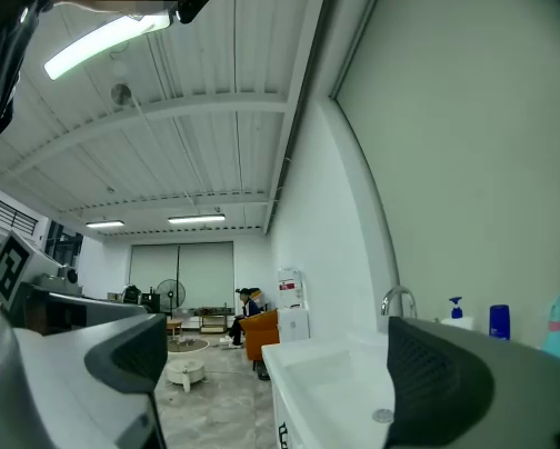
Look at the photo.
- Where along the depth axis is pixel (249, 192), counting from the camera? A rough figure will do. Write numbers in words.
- Three hundred nineteen centimetres.
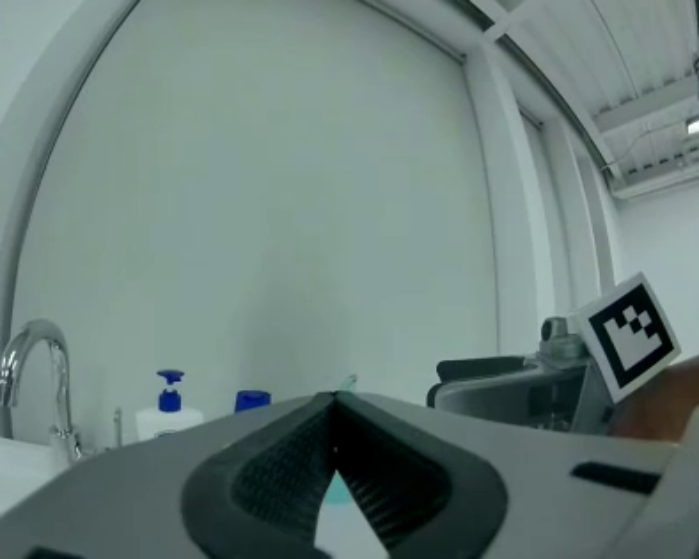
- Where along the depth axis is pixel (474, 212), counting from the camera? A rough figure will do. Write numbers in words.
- One hundred eight centimetres.
